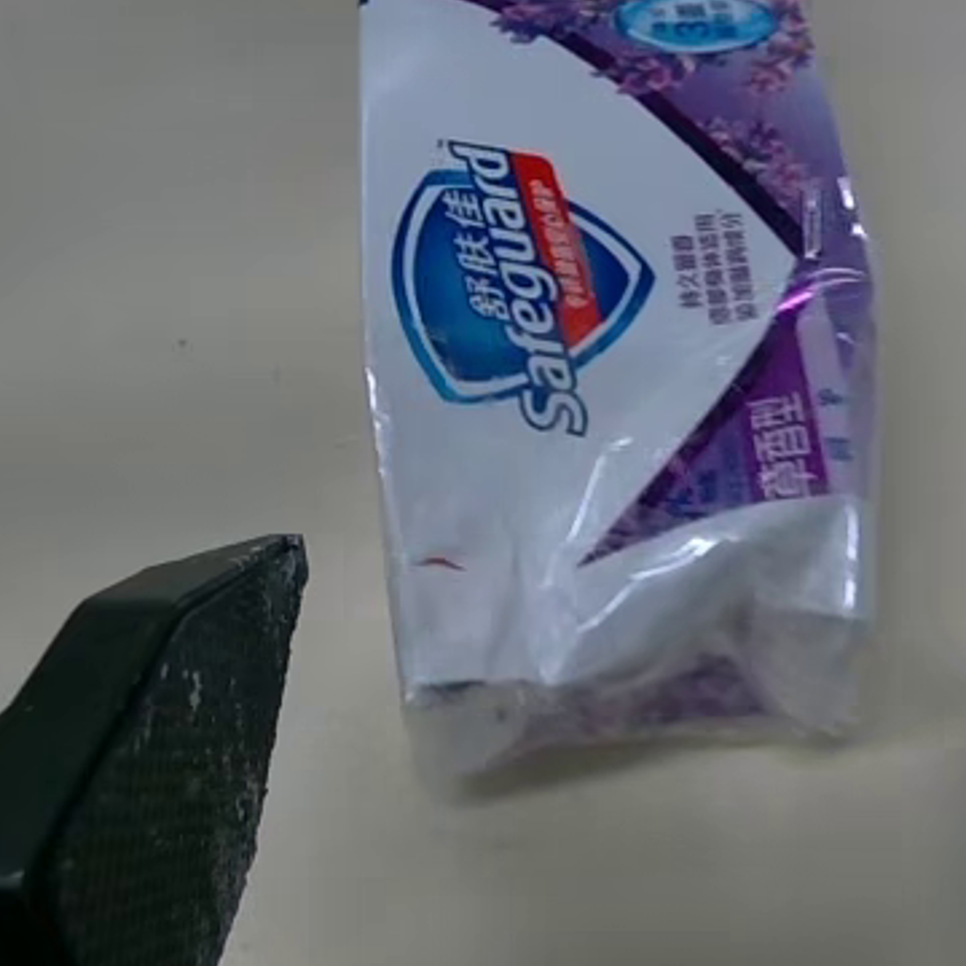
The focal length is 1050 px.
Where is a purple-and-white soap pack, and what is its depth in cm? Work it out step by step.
Pixel: (621, 288)
Endpoints: (366, 323), (872, 305)
Apparent span = √((872 - 366)² + (323 - 305)²) = 506 px
Real span ≈ 6.0 cm
Distance from the camera = focal length × real span / apparent span = 1050 × 6.0 / 506 = 12.5 cm
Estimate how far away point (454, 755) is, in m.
0.12
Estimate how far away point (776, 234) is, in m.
0.13
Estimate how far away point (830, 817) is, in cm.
13.0
